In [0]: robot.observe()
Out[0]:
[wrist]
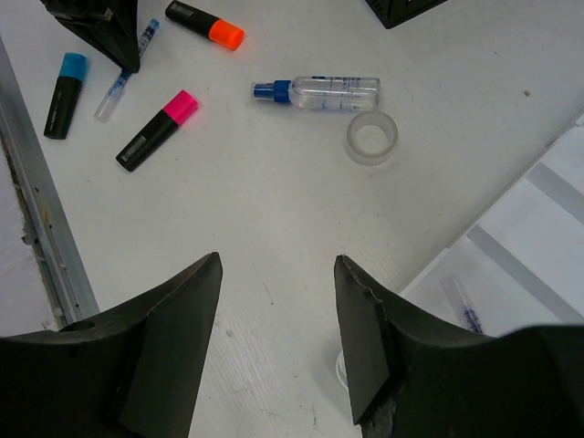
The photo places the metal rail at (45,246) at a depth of 37.7 cm.
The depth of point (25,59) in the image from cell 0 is 44.3 cm.
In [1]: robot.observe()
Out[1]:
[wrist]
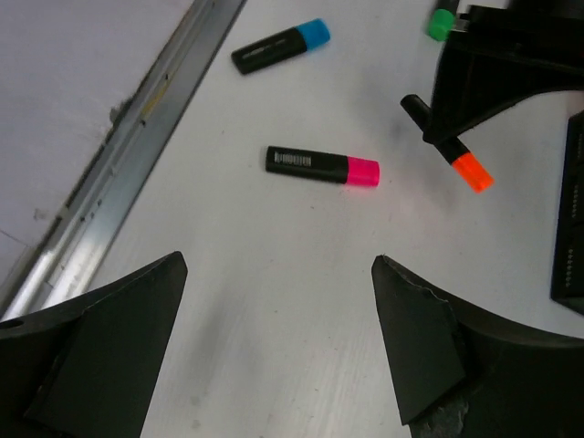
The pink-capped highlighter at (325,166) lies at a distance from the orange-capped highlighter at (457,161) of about 10.9 cm.
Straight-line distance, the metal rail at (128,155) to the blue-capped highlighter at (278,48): 17.6 cm.
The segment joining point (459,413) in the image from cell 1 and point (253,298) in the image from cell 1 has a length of 22.1 cm.
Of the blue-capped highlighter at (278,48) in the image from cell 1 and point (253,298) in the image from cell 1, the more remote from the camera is the blue-capped highlighter at (278,48) in the image from cell 1.
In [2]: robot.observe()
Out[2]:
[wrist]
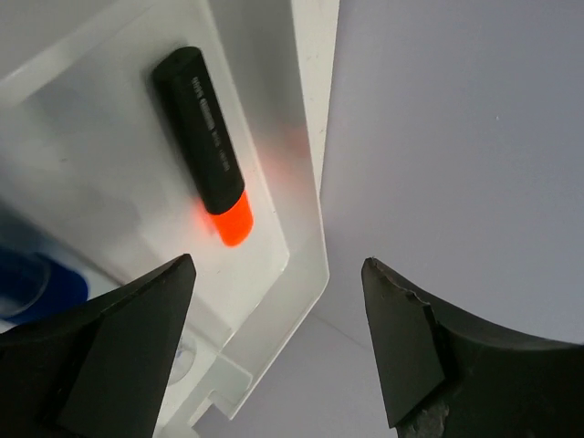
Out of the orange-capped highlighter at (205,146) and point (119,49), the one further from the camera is the orange-capped highlighter at (205,146).
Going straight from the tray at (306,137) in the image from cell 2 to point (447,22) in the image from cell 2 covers 10.1 cm.
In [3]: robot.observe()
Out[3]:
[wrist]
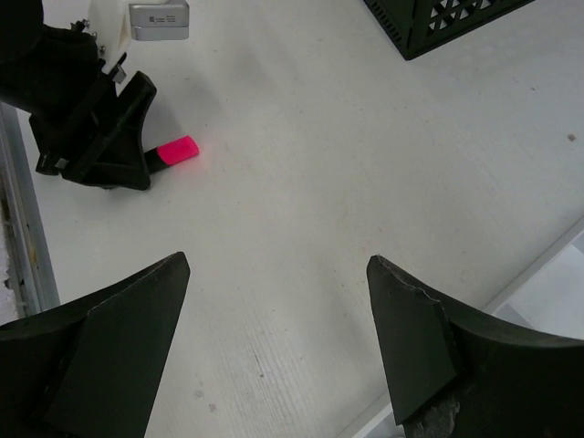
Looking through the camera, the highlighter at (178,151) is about 35.0 cm away.
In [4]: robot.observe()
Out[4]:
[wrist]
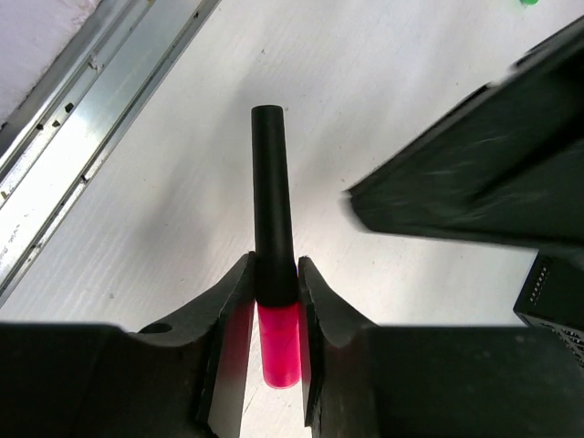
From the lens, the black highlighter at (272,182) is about 12.9 cm away.
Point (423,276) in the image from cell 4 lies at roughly 31.4 cm from the camera.
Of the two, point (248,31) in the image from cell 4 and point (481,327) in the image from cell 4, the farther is point (248,31) in the image from cell 4.
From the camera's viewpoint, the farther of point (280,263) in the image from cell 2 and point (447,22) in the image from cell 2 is point (280,263) in the image from cell 2.
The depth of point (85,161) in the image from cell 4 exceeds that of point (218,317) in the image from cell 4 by 9.9 cm.
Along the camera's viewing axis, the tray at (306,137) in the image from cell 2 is 16.4 cm out.
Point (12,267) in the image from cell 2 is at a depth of 9.6 cm.
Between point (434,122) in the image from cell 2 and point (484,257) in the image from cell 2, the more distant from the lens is point (484,257) in the image from cell 2.
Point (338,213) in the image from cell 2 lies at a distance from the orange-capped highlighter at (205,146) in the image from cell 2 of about 19.9 cm.
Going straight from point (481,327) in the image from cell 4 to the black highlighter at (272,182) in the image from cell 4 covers 10.1 cm.
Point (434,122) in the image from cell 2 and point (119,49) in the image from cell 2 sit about 18.0 cm from each other.
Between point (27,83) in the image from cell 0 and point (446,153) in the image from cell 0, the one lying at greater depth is point (27,83) in the image from cell 0.
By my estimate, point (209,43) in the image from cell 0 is 41.7 cm from the camera.
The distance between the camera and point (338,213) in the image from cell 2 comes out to 32.8 cm.
